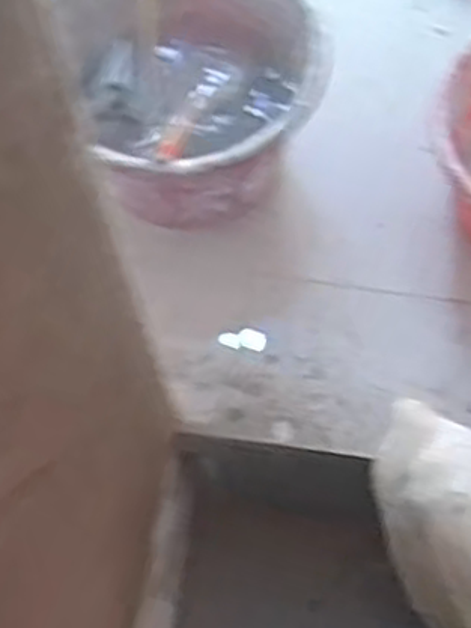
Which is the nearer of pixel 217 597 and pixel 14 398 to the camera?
pixel 14 398

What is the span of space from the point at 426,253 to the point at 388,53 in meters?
0.28

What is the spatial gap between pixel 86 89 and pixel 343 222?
0.30 m

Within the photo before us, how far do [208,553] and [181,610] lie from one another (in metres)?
0.07

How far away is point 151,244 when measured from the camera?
1.01m

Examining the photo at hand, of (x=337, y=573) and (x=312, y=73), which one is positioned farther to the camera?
(x=337, y=573)

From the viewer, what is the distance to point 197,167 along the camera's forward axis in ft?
2.79

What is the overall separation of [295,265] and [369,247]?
0.267ft

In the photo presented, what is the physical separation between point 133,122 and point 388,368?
1.161 feet

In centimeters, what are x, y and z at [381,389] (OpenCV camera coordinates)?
(14.8, 7.6, 95.9)

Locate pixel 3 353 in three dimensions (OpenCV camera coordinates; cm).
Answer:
(-10.2, 1.7, 43.0)

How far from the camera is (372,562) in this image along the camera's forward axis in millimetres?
1107

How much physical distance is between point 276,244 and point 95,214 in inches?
19.22

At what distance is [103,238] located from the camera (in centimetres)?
56.1

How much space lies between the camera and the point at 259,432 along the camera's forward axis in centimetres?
93.8

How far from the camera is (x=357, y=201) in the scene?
39.80 inches

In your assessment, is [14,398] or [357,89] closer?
[14,398]

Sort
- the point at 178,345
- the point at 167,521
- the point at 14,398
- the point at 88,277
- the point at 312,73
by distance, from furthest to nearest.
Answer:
the point at 167,521 → the point at 178,345 → the point at 312,73 → the point at 88,277 → the point at 14,398

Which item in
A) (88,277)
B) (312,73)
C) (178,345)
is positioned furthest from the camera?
(178,345)

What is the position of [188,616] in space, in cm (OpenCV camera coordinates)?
(-5.1, 34.0, 110.2)

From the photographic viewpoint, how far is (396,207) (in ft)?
3.33

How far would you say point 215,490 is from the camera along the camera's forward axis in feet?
3.61

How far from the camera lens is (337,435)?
940mm
